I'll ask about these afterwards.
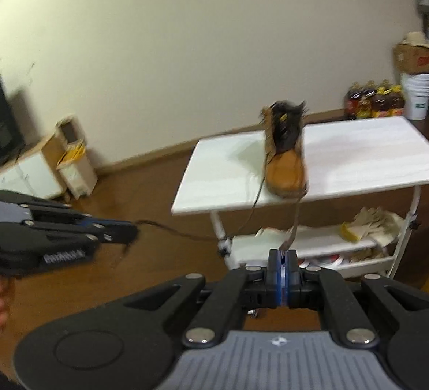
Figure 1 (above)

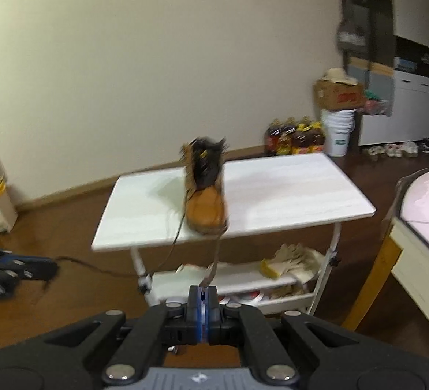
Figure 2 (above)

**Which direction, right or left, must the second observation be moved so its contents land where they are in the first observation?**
right

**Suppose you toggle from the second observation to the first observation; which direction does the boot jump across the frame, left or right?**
right

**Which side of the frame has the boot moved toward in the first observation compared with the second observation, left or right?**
right

